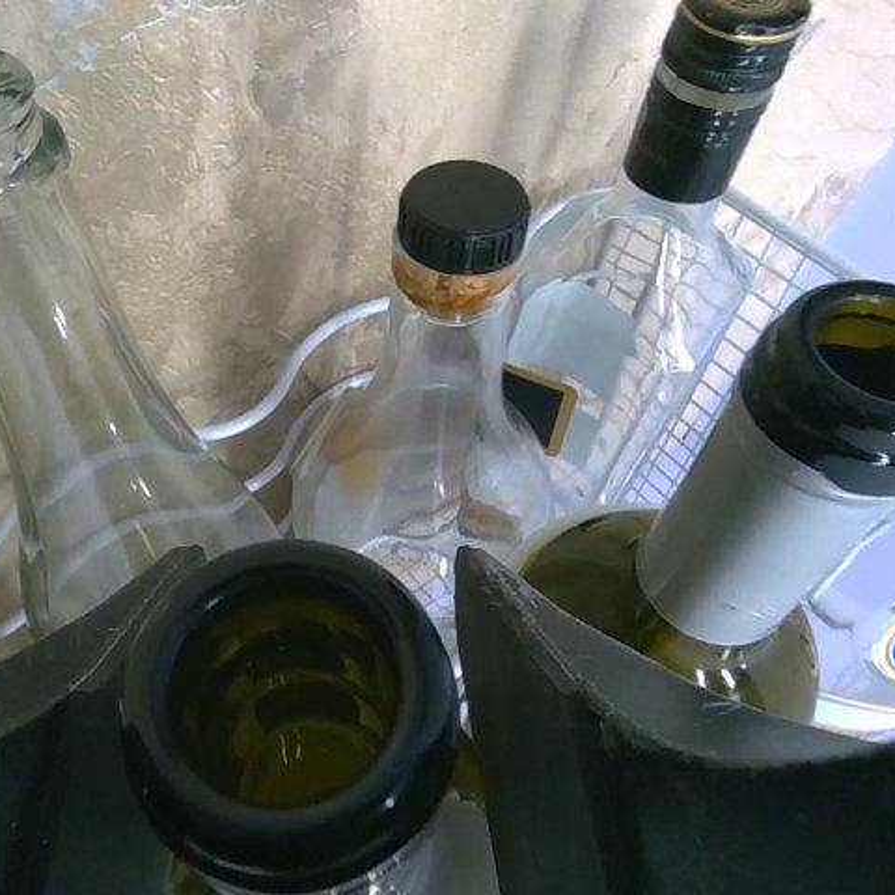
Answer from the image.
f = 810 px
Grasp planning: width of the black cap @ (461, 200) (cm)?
approximately 2.7cm
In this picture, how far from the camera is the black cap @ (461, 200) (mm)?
approximately 174mm
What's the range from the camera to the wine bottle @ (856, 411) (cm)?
approximately 10.3cm
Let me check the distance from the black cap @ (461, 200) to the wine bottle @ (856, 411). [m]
approximately 0.095m
